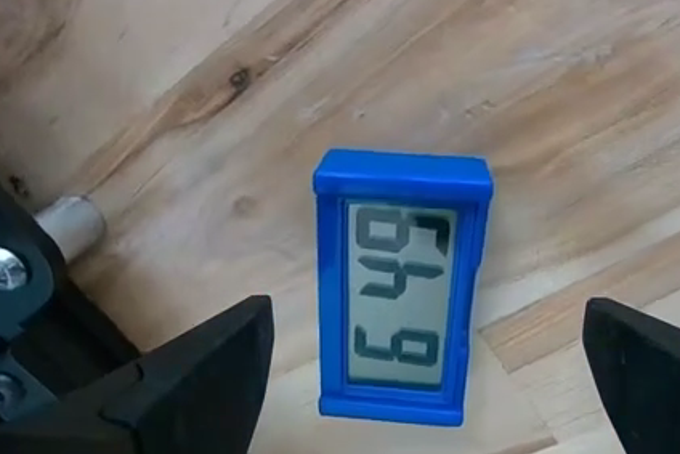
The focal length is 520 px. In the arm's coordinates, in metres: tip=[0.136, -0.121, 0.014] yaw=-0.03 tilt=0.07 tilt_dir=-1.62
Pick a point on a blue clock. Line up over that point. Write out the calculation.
Blue clock: pixel (403, 202)
Going straight down, the gripper lands at: (423, 313)
Gap right in the picture ≈ -0.005 m
Gap up in the picture ≈ 0.026 m
Picture right, in the arm's axes = (cos(yaw), sin(yaw)) = (cos(-0.03), sin(-0.03)) = (1.000, -0.030)
Picture up, in the arm's axes = (-sin(yaw), cos(yaw)) = (0.030, 1.000)
Move = gap right × picture right + gap up × picture up = -0.005 × (1.000, -0.030) + 0.026 × (0.030, 1.000) = (-0.004, 0.026) m
Goal = tip + move = (0.136, -0.121) + (-0.004, 0.026) = (0.132, -0.095) m
Length of the move = √((-0.004)² + 0.026²) = 0.026 m
Lined up before the move (within 0.02 m)? 0.026 ≥ 0.02, so no
